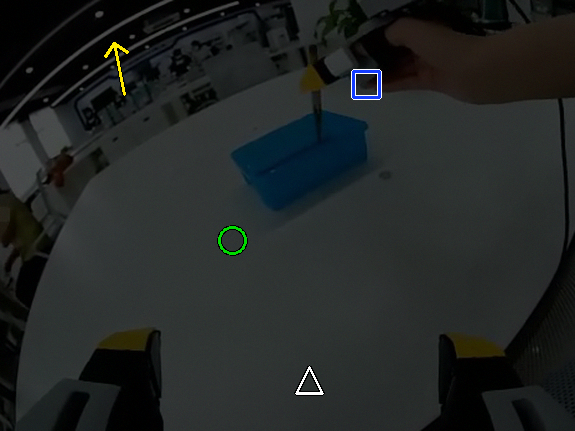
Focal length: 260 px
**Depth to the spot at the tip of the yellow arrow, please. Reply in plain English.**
3475 millimetres from the camera.

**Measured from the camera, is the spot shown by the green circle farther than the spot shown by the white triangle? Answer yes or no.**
Yes.

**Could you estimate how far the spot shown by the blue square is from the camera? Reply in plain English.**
Roughly 228 millimetres from the viewpoint.

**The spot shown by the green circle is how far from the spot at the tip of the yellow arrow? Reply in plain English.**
That's roughly 5698 millimetres.

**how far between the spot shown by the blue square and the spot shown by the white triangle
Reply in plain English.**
About 266 millimetres apart.

